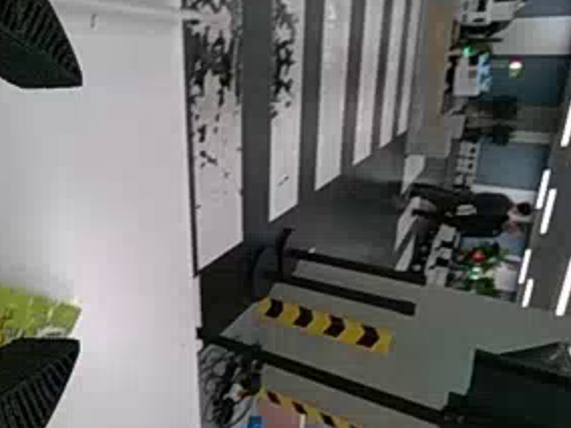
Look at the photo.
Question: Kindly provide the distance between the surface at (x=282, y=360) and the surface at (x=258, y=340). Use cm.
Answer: 105.7 centimeters

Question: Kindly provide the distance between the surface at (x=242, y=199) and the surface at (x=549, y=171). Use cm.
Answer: 1178.6 centimeters

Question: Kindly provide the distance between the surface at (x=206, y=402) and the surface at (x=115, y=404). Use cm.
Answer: 189.6 centimeters

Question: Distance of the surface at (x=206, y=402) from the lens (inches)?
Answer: 88.7 inches

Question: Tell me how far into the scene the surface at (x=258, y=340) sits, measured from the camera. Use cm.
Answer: 272.8 centimeters

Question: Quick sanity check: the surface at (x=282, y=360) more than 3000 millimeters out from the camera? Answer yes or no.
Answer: No

